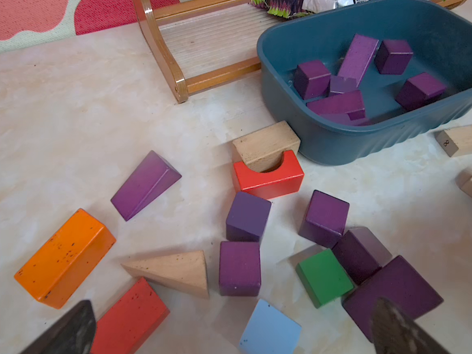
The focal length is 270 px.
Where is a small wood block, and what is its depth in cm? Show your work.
Pixel: (54, 272)
Edge pixels: (47, 241), (86, 277)
Apparent size = sqrt((86 - 47)^2 + (277 - 241)^2) = 53 px
Real size ≈ 3.8 cm
Depth = focal length * real size / apparent size = 270 * 3.8 / 53 = 19.4 cm
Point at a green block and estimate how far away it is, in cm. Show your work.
Pixel: (325, 279)
Edge pixels: (305, 287), (342, 267)
Apparent size = sqrt((342 - 305)^2 + (287 - 267)^2) = 42 px
Real size ≈ 3.2 cm
Depth = focal length * real size / apparent size = 270 * 3.2 / 42 = 20.6 cm
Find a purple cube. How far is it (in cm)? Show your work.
Pixel: (238, 264)
Edge pixels: (219, 268), (260, 268)
Apparent size = 260 - 219 = 41 px
Real size ≈ 2.9 cm
Depth = focal length * real size / apparent size = 270 * 2.9 / 41 = 19.1 cm
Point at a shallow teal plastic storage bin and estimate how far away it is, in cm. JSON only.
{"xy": [457, 52], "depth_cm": 31.1}
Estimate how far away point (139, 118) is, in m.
0.317
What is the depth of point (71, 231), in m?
0.207
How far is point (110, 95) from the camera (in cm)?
34.1
